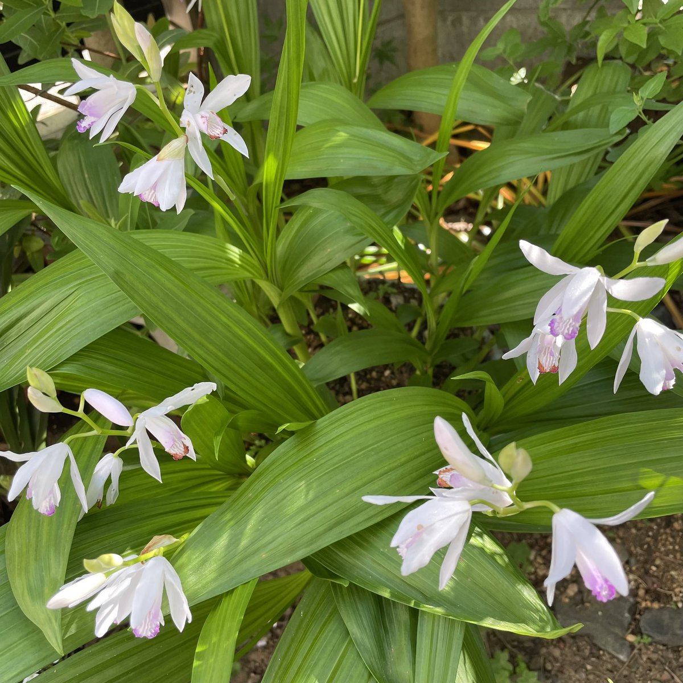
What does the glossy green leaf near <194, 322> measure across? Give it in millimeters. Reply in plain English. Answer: The span of the glossy green leaf near <194, 322> from edge to edge is 37 millimeters.
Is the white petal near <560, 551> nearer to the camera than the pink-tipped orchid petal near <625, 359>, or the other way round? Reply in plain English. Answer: Of the pink-tipped orchid petal near <625, 359> and the white petal near <560, 551>, nearest the camera position is the white petal.
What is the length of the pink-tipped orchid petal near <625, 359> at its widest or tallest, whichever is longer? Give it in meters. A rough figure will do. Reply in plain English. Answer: A ruler laid along the pink-tipped orchid petal near <625, 359> would read about 0.04 meters.
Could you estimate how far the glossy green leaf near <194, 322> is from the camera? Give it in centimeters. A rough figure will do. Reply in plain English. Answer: The z-distance from the camera to the glossy green leaf near <194, 322> is 52 centimeters.
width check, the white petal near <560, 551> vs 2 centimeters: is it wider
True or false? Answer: False
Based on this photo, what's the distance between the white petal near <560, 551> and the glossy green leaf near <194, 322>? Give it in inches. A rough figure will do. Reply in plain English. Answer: The 3D distance between the white petal near <560, 551> and the glossy green leaf near <194, 322> comes to 9 inches.
